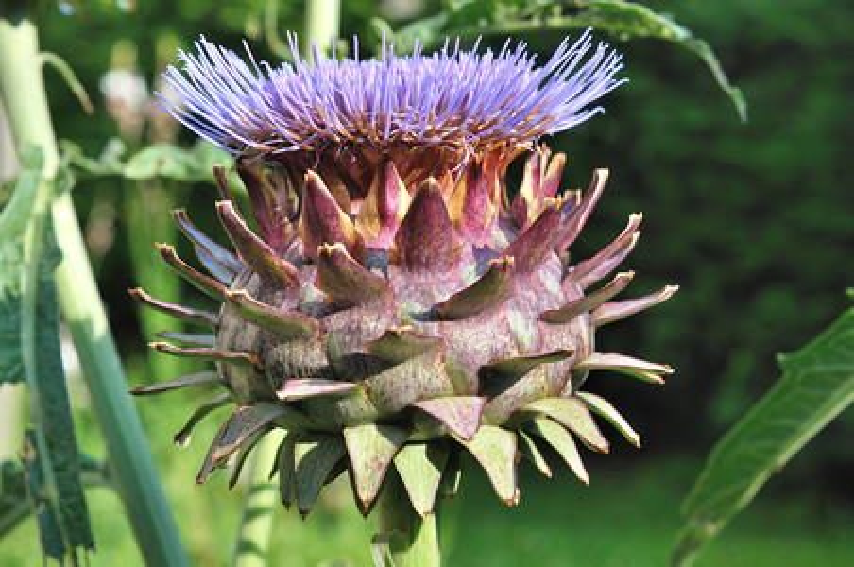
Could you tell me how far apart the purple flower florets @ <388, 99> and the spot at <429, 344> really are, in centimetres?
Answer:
5.1
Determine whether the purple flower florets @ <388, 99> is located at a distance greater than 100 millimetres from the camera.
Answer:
Yep
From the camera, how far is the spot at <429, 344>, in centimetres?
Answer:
29.5
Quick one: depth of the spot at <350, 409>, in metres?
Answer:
0.295
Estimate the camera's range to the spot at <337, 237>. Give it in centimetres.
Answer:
30.6
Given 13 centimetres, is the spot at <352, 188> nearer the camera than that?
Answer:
Nope
